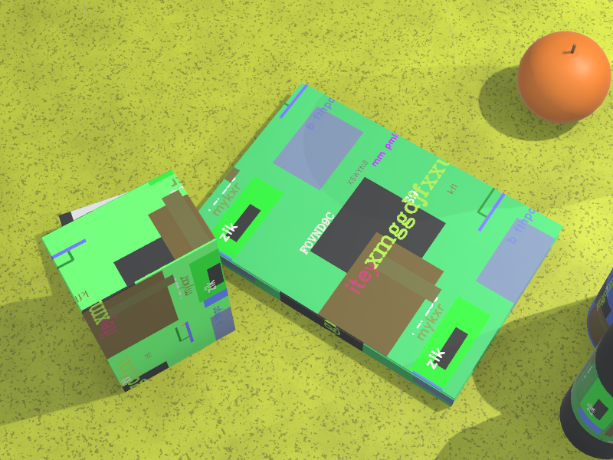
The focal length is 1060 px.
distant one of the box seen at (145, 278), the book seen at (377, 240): book
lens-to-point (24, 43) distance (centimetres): 93.0
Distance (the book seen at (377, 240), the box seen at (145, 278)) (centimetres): 22.6
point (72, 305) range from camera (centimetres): 81.8
